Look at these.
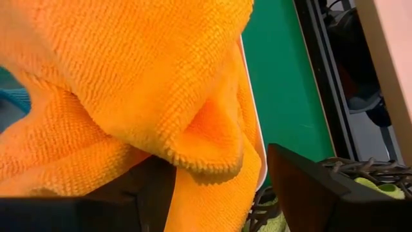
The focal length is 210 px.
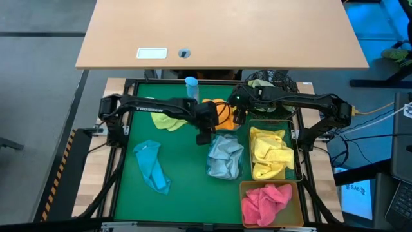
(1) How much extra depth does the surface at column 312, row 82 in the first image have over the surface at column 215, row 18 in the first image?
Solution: 7.7 inches.
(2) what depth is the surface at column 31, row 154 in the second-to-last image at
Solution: 3.5 inches.
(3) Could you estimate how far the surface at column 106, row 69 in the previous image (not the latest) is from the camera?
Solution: 3.2 inches.
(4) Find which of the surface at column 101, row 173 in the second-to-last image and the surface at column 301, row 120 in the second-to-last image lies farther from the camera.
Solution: The surface at column 301, row 120 in the second-to-last image.
